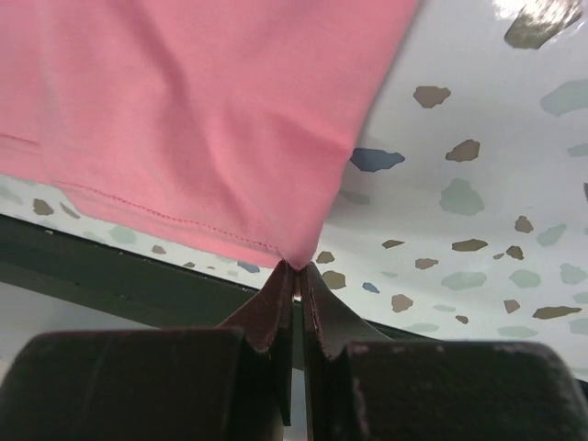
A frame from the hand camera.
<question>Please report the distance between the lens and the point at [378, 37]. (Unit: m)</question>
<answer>0.097 meters</answer>
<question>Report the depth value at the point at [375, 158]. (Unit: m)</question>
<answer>0.131 meters</answer>
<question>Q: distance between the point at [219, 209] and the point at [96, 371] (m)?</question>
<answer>0.121 meters</answer>
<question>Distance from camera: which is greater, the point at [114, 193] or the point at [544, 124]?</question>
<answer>the point at [114, 193]</answer>
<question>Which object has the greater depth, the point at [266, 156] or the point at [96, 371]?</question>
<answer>the point at [266, 156]</answer>
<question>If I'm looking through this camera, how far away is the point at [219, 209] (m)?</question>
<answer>0.150 meters</answer>
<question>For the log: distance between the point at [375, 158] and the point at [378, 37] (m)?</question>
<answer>0.044 meters</answer>
